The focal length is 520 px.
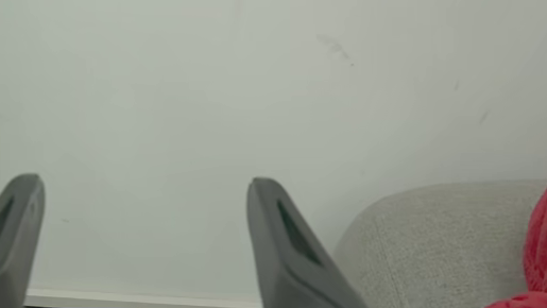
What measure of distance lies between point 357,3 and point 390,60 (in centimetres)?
7.1

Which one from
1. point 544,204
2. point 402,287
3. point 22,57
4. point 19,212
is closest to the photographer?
point 19,212

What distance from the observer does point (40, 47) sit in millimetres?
573

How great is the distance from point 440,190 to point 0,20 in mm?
504

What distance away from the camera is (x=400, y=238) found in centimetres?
44.3

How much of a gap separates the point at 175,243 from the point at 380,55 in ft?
1.143

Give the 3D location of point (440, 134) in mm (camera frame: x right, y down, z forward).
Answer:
(178, -22, 632)

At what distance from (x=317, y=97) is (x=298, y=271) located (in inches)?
20.98

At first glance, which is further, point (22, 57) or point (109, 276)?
point (109, 276)

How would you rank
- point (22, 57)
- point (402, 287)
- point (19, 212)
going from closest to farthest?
point (19, 212)
point (402, 287)
point (22, 57)

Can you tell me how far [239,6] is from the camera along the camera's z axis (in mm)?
564

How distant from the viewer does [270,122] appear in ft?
2.039

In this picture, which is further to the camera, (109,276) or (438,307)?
(109,276)

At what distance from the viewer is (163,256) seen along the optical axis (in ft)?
2.303

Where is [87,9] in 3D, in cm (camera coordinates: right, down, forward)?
(-21.1, -16.6, 55.7)

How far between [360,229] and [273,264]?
0.416 m

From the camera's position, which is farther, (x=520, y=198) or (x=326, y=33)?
(x=326, y=33)

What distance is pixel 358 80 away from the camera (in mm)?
602

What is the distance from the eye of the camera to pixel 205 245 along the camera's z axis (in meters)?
0.695

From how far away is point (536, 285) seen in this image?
1.118 feet

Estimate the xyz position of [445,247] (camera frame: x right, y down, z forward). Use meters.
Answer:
(0.121, 0.069, 0.413)

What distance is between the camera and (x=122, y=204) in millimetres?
665

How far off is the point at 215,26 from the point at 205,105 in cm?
9.4
